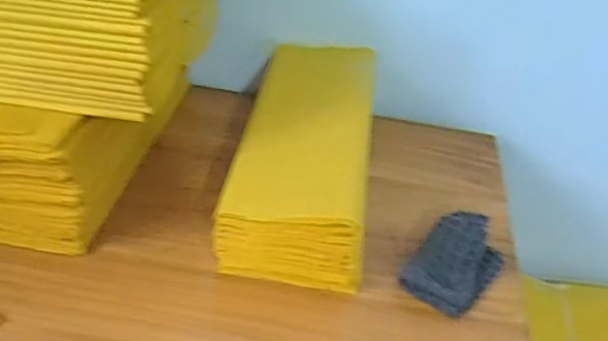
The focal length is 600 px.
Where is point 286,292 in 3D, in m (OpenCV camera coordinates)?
(-0.015, 0.109, 0.539)

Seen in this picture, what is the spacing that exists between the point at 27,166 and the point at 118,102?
8.8cm

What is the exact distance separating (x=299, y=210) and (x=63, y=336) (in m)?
0.213

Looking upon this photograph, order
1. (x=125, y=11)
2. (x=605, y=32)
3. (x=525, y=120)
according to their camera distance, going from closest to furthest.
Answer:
1. (x=125, y=11)
2. (x=605, y=32)
3. (x=525, y=120)

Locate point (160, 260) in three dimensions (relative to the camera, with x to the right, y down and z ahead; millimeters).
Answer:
(-131, 83, 552)

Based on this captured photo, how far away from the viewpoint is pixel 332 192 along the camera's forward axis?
52.1cm

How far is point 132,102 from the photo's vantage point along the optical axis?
0.497 metres

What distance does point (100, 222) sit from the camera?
0.569 m

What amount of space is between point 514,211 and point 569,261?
0.162 metres

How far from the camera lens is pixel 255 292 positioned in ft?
1.754

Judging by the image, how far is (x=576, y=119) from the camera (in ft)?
4.015

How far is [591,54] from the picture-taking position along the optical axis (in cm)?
117.7

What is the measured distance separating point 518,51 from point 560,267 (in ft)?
1.532

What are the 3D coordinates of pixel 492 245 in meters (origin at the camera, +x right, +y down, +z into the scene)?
(0.185, 0.074, 0.593)

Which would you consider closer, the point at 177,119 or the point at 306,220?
the point at 306,220

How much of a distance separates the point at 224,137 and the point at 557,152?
84.0 centimetres

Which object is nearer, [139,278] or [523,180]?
[139,278]

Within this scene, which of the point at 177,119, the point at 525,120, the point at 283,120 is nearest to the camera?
the point at 283,120

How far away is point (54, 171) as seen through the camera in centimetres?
48.8

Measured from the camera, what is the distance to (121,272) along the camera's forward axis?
1.767 feet

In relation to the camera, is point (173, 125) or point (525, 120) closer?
point (173, 125)

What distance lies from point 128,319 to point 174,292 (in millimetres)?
44

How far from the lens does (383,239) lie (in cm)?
59.7
